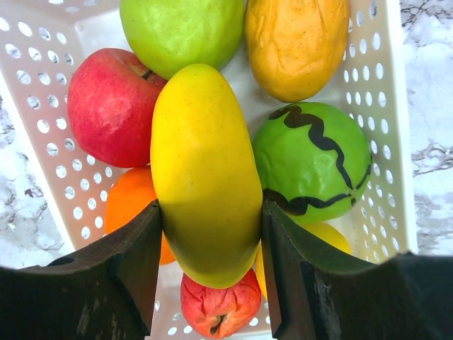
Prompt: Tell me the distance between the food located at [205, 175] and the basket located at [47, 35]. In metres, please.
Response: 0.162 m

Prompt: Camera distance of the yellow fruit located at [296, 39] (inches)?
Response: 6.0 in

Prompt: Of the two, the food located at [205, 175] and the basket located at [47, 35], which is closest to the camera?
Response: The food

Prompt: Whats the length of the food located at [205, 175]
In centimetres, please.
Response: 11.3 cm

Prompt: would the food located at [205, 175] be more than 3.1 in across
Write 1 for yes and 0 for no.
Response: 0

